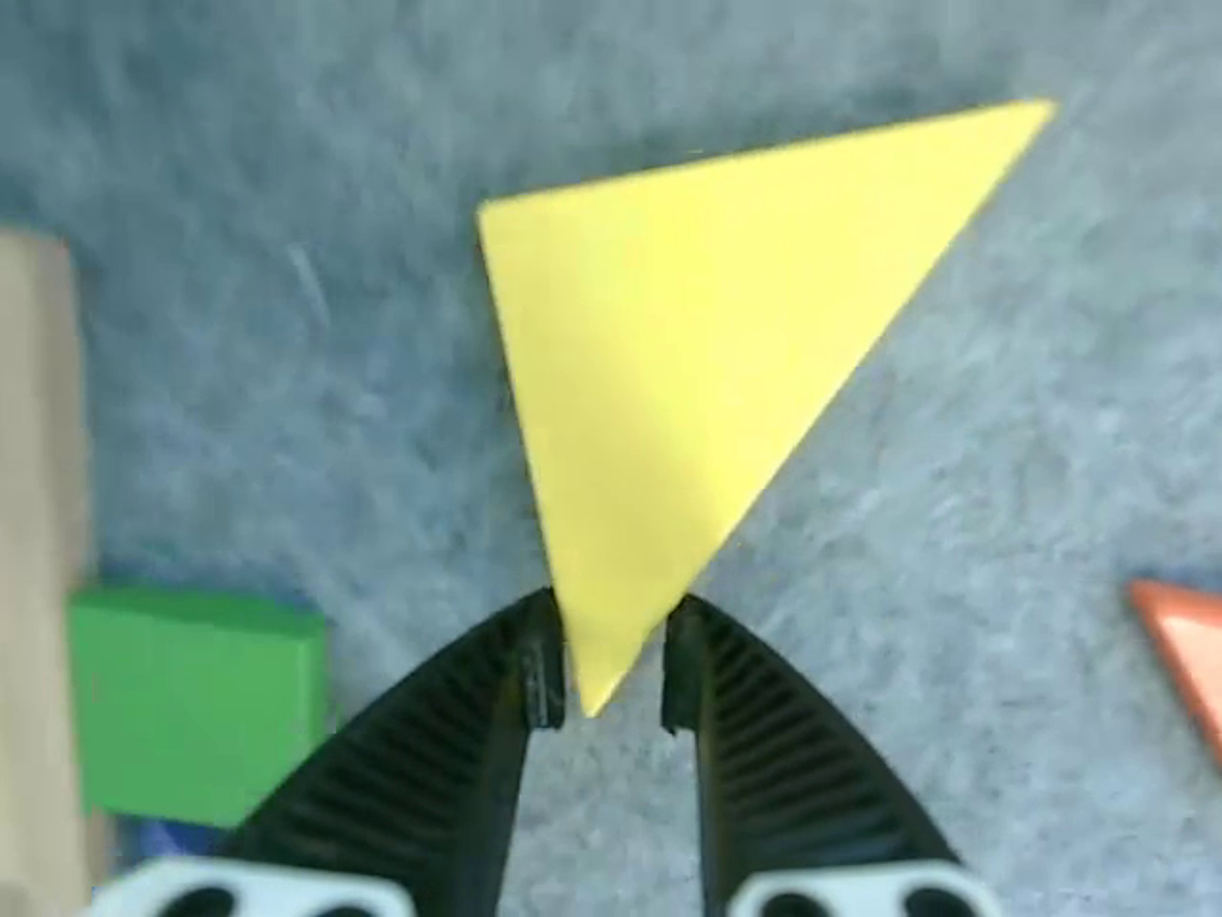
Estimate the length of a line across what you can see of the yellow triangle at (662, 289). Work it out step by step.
Physical span ≈ 4.7 cm
Edges: (535, 193), (822, 410)
Apparent span = √((822 - 535)² + (410 - 193)²) = 360 px
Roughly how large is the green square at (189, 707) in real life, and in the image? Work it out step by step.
Physical span ≈ 3.6 cm
Edges: (75, 707), (325, 707)
Apparent span = 325 - 75 = 250 px
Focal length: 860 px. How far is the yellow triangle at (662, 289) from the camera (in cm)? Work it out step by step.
Distance from the camera = focal length · physical span / apparent span = 860 · 4.7 / 360 = 11.2 cm
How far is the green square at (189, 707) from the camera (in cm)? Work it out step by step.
Distance from the camera = focal length · physical span / apparent span = 860 · 3.6 / 250 = 12.4 cm
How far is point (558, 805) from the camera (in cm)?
14.3
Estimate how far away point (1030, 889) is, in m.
0.147
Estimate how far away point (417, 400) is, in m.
0.122
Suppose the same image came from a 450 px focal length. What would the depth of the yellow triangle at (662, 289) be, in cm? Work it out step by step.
Distance from the camera = focal length · physical span / apparent span = 450 · 4.7 / 360 = 5.9 cm
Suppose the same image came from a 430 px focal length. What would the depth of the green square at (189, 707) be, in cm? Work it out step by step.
Distance from the camera = focal length · physical span / apparent span = 430 · 3.6 / 250 = 6.2 cm
